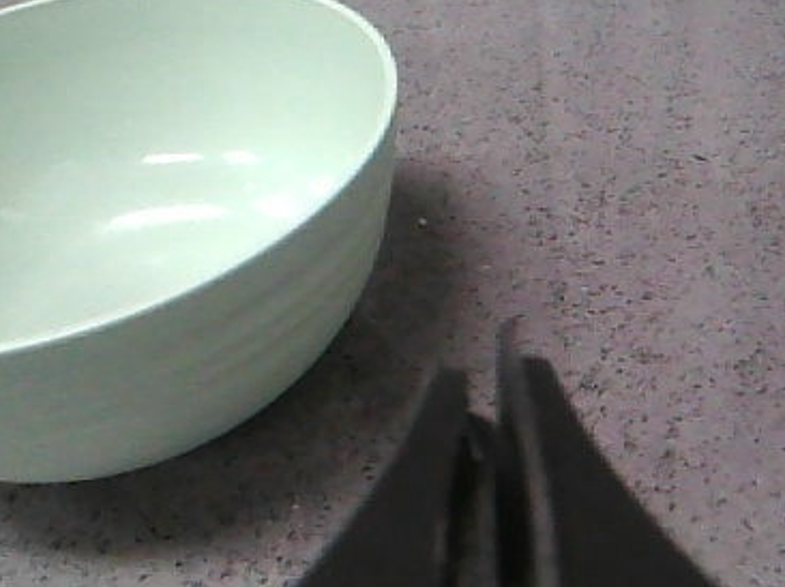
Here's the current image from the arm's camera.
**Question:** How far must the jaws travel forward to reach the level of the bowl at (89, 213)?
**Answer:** Approx. 10.7 in.

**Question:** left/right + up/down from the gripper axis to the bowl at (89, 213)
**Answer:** It's 5.9 in to the left and 3.6 in down in the gripper's frame.

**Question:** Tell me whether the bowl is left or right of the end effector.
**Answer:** Left, judging by the image.

